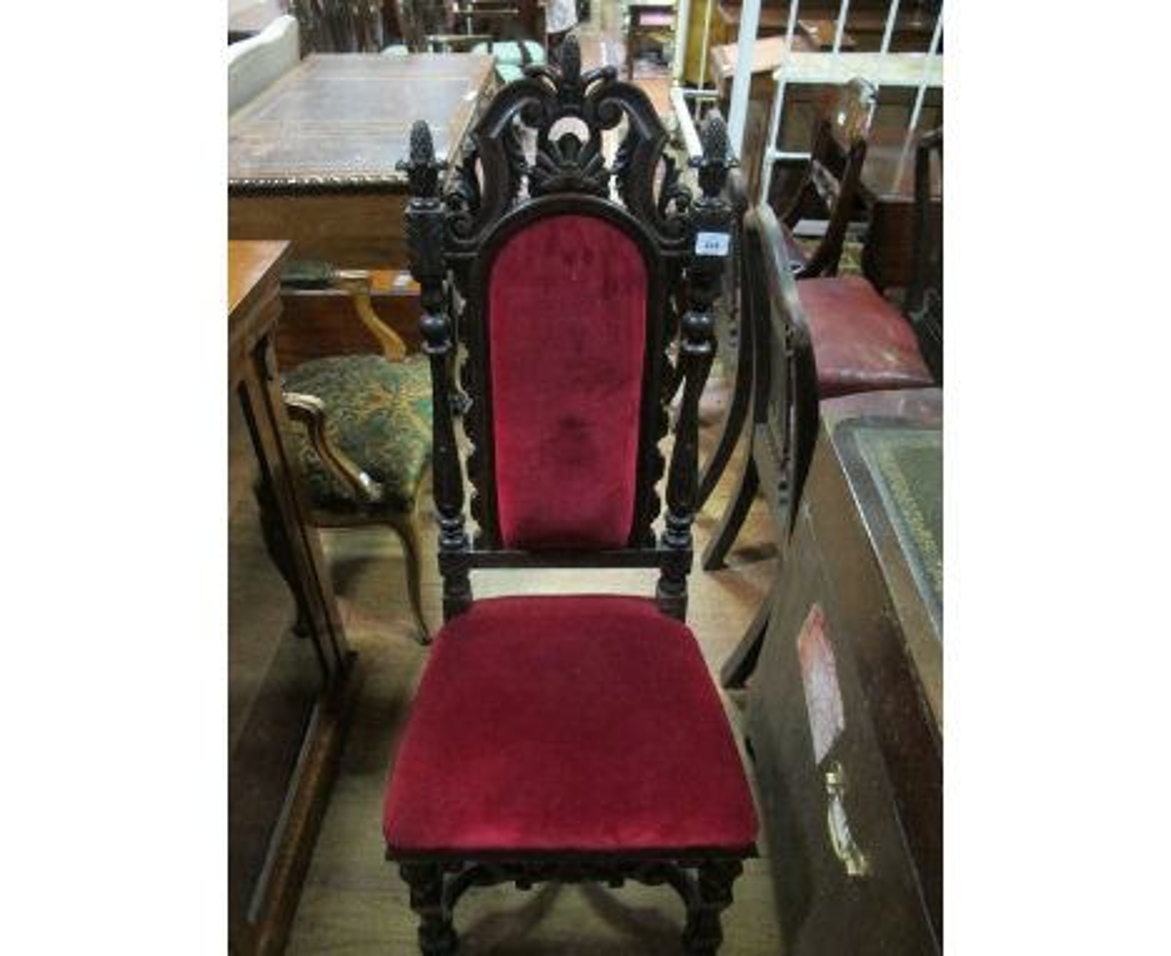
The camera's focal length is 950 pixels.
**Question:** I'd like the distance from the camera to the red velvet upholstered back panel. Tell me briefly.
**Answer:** Approximately 1.3 m.

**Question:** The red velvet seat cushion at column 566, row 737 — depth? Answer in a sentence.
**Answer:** That's 1.3 m.

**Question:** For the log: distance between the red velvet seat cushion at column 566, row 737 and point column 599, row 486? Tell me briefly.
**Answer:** Roughly 0.4 m.

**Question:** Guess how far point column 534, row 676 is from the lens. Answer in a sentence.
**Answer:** I'd say 1.3 m.

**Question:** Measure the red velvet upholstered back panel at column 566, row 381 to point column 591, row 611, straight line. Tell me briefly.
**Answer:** Around 0.4 m, point to point.

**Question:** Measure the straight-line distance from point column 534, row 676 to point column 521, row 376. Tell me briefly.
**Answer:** Approximately 0.4 m.

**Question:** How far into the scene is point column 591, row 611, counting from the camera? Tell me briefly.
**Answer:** About 1.4 m.

